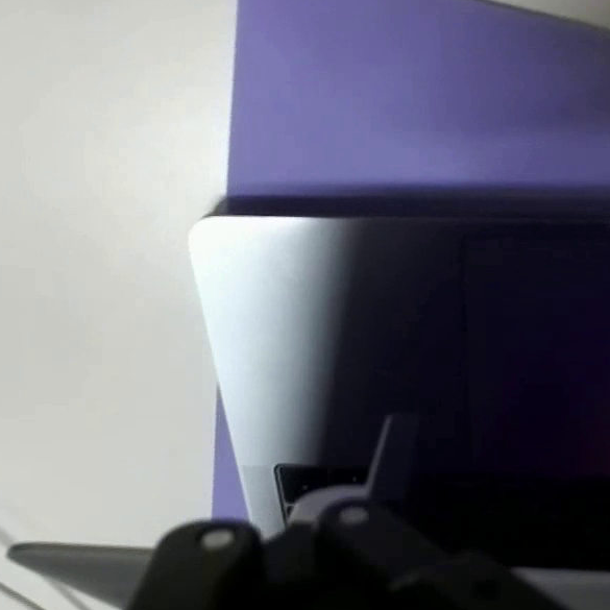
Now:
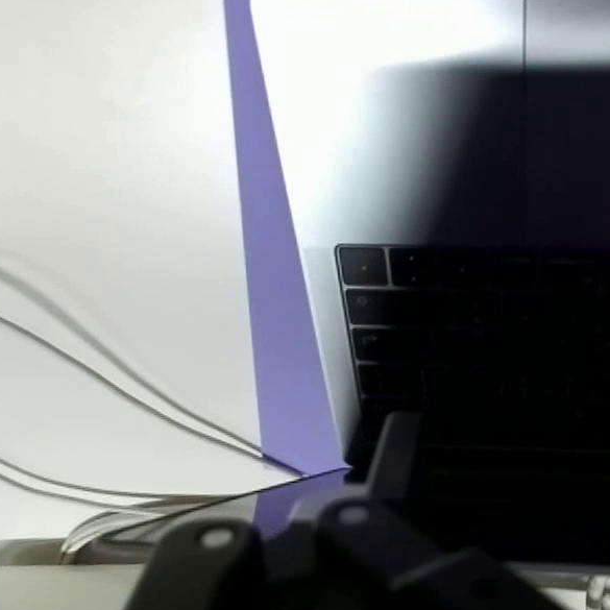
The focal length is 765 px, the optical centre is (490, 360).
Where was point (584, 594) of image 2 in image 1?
out of view
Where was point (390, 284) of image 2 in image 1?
hidden
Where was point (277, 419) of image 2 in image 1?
out of view
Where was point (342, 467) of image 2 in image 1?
out of view
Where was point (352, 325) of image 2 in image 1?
hidden
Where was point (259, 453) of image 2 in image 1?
out of view
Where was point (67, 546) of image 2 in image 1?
out of view
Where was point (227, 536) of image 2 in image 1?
on the gripper
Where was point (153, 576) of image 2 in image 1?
on the gripper
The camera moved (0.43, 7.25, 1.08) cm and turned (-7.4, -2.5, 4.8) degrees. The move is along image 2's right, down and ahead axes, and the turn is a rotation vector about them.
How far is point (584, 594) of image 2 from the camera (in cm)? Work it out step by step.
Same point in image 1: out of view, so can't triangulate
Depth by eye ≈ 41.1 cm
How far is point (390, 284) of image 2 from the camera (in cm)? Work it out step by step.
Same point in image 1: hidden, so can't triangulate
Depth by eye ≈ 30.2 cm
